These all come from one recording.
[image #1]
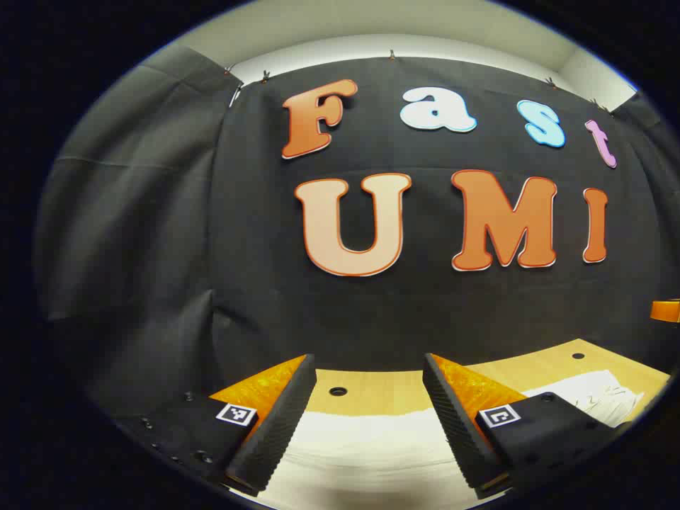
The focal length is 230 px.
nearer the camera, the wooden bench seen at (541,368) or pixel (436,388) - pixel (436,388)
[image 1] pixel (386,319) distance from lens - 63 centimeters
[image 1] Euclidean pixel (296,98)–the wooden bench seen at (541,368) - 139 centimeters
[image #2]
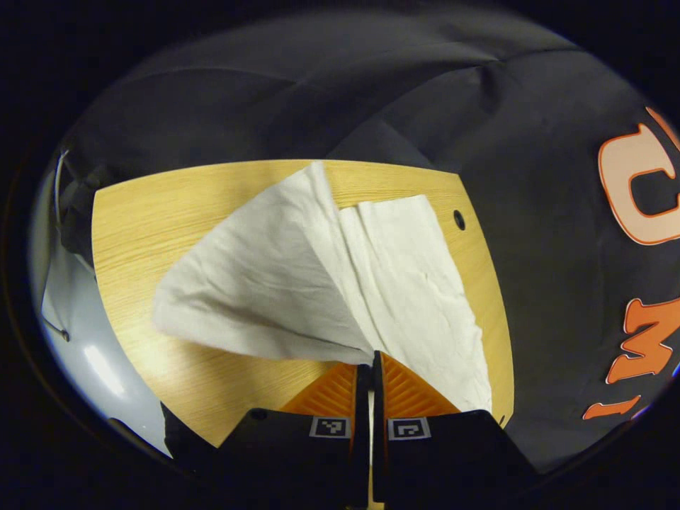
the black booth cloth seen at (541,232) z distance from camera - 43 centimeters
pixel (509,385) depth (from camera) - 49 centimeters
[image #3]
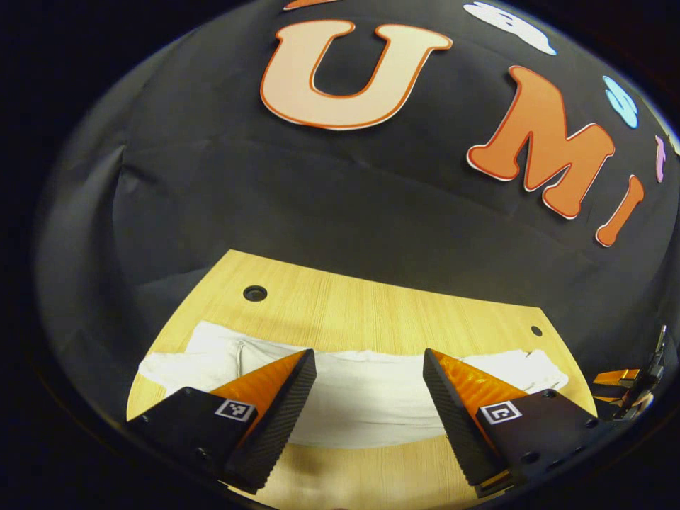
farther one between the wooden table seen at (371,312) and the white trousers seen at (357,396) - the wooden table
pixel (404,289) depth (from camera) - 65 centimeters
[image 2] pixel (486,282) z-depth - 51 centimeters
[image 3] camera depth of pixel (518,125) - 24 centimeters
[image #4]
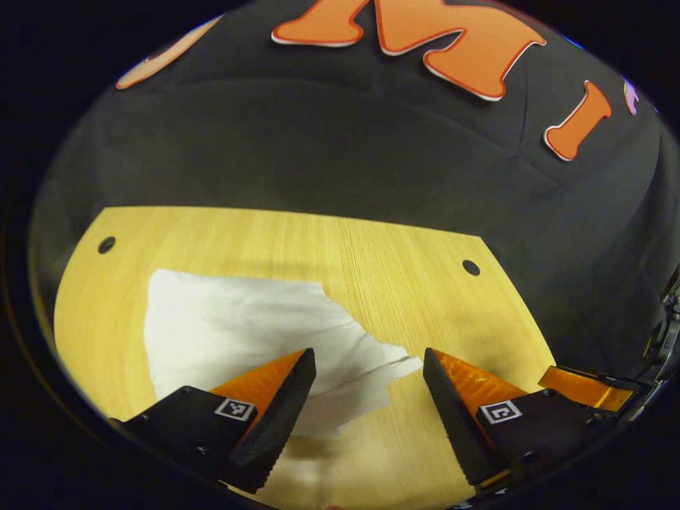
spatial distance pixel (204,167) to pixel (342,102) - 26 centimeters
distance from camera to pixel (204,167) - 33 centimeters
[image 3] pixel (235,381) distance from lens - 9 centimeters
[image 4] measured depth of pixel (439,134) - 31 centimeters
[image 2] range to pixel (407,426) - 6 centimeters
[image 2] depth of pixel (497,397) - 44 centimeters
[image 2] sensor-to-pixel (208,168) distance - 24 centimeters
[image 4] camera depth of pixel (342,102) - 26 centimeters
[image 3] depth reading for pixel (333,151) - 37 centimeters
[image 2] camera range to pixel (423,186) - 45 centimeters
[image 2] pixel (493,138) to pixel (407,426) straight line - 68 centimeters
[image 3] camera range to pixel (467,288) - 61 centimeters
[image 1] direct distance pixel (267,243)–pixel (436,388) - 68 centimeters
